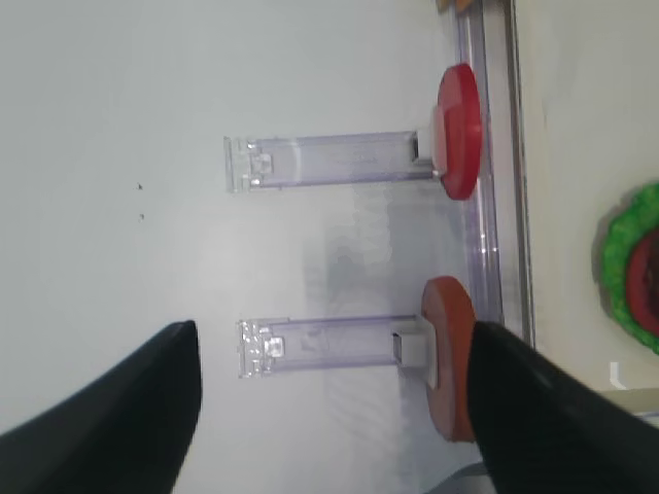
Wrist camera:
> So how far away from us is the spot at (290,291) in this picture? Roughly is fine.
Approximately 36 centimetres.
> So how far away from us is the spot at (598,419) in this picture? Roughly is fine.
Approximately 8 centimetres.
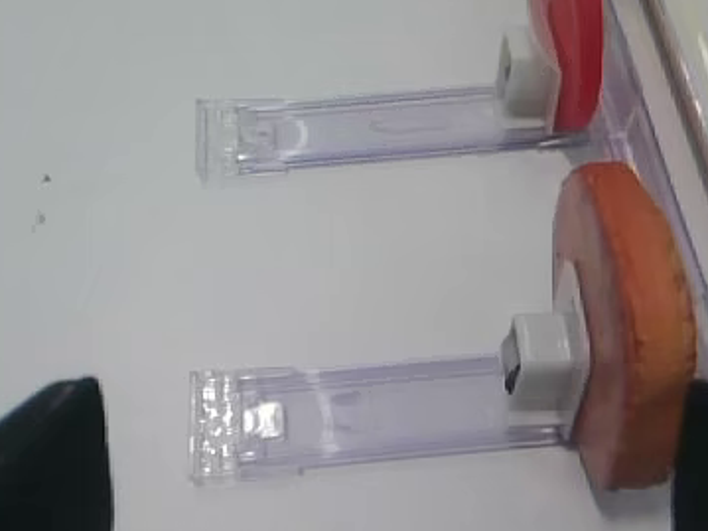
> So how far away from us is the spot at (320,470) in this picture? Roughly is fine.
Approximately 33 centimetres.
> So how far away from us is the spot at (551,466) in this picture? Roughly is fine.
Approximately 32 centimetres.
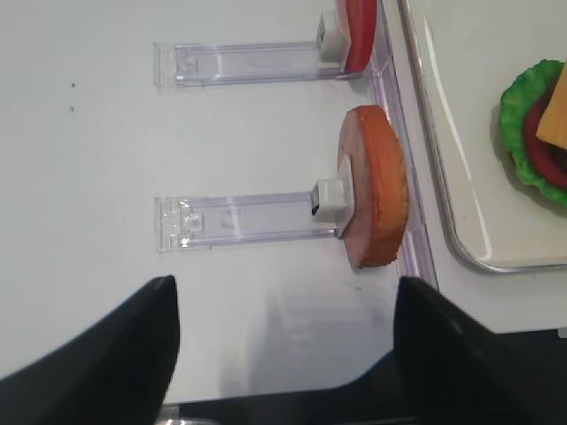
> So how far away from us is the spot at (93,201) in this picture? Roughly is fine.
Approximately 30 centimetres.
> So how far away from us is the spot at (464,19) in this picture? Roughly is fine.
Approximately 37 centimetres.
